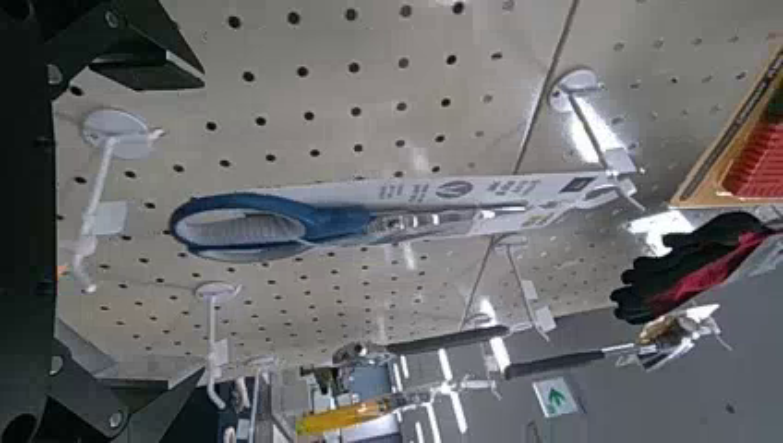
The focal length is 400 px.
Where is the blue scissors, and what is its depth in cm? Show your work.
Pixel: (246, 226)
Endpoints: (170, 227), (471, 227)
Span in the image = 471 - 170 = 301 px
Real span ≈ 15.0 cm
Distance from the camera = focal length · real span / span in the image = 400 · 15.0 / 301 = 19.9 cm
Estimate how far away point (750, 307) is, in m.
1.557
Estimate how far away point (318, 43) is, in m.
0.211
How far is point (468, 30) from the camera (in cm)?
22.3
